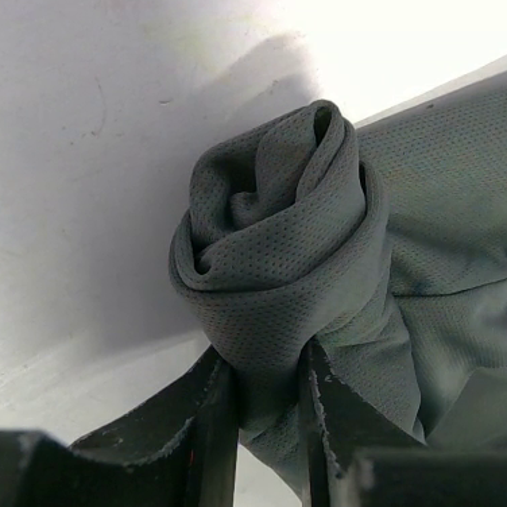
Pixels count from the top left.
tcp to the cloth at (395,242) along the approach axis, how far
The gripper's remaining advance to be level with the cloth at (395,242) is 2.7 cm.
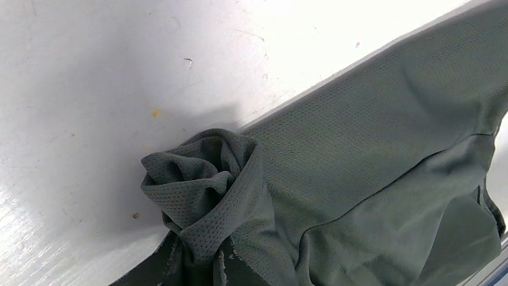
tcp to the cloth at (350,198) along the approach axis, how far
The gripper's remaining advance to be level with the cloth at (350,198) is 3.8 cm.
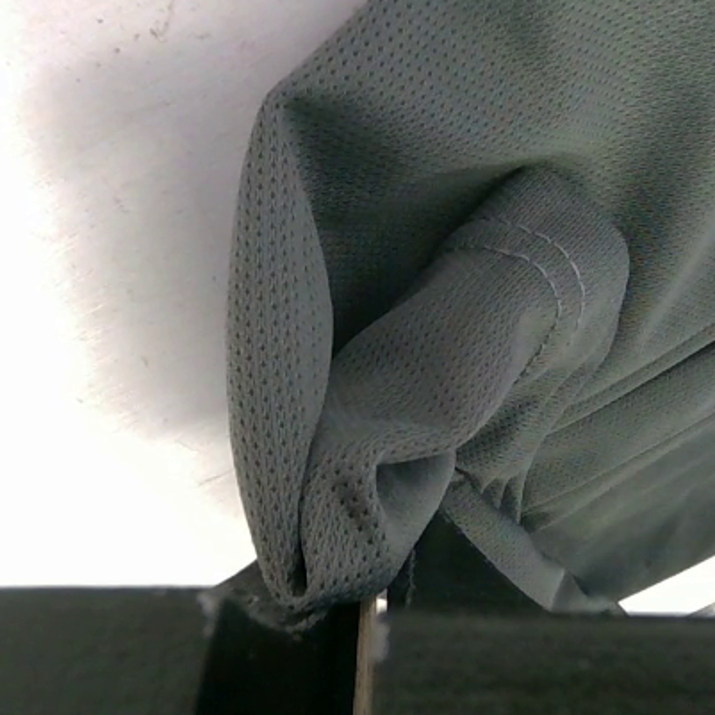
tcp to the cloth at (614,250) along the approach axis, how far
The gripper's remaining advance to be level with the cloth at (614,250) is 1.1 cm.
